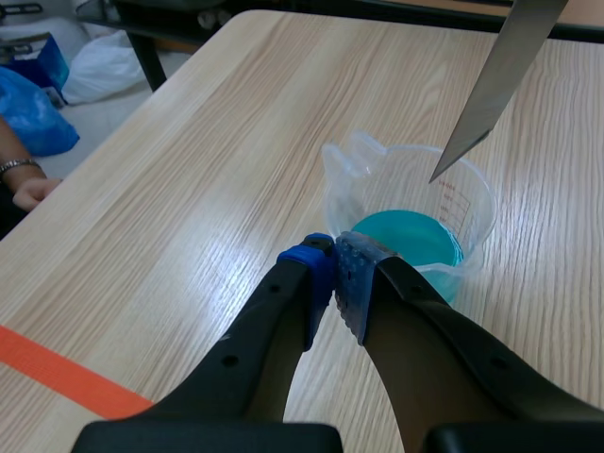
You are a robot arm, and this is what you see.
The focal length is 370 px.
What is the direct line distance between the spot at pixel 504,260 and the spot at pixel 233,237, in centimetres?
=> about 21.4 centimeters
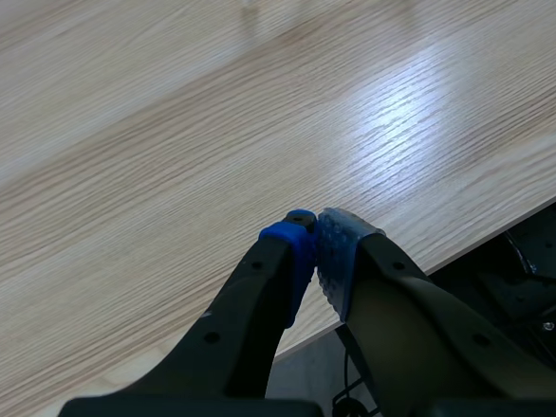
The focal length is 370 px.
What is the direct line distance between the spot at pixel 433,251 and the spot at pixel 287,193, in centimetres?
=> about 8.6 centimeters
